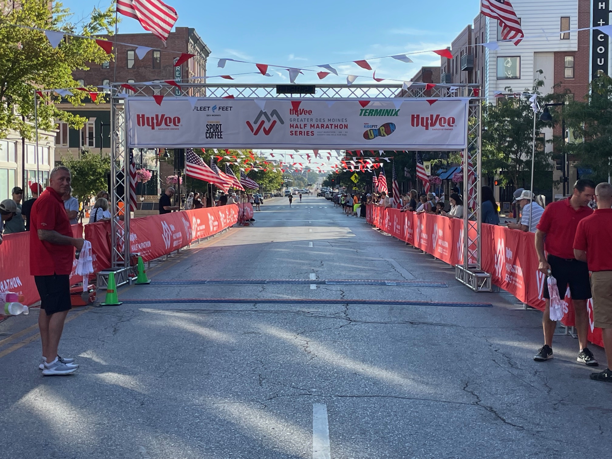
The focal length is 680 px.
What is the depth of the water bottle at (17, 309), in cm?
629.3
